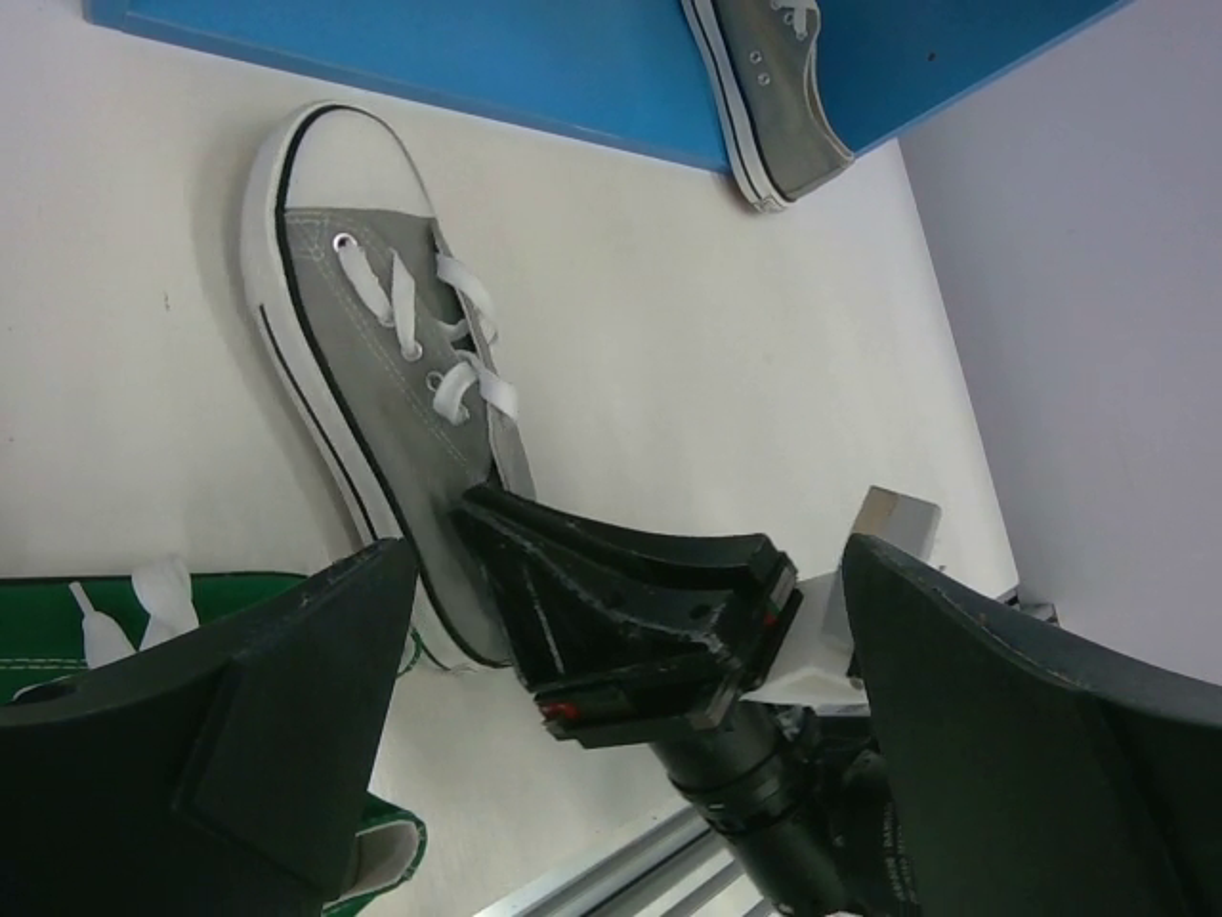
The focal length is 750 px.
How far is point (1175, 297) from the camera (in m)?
0.70
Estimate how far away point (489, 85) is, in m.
0.41
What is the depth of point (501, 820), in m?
0.34
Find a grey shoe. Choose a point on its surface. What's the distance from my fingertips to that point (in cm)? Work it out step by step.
Where the fingertips would meet: pixel (625, 556), depth ~ 14.9 cm
Grey shoe: pixel (371, 319), depth ~ 29.7 cm
Ahead = object depth - fingertip depth = 29.7 - 14.9 = 14.8 cm
Right of the fingertips ~ -10.1 cm
Down from the fingertips ~ -7.5 cm
Straight-line distance = sqrt(ahead**2 + right**2 + down**2) = sqrt(14.8**2 + (-10.1)**2 + (-7.5)**2) = 19.4 cm
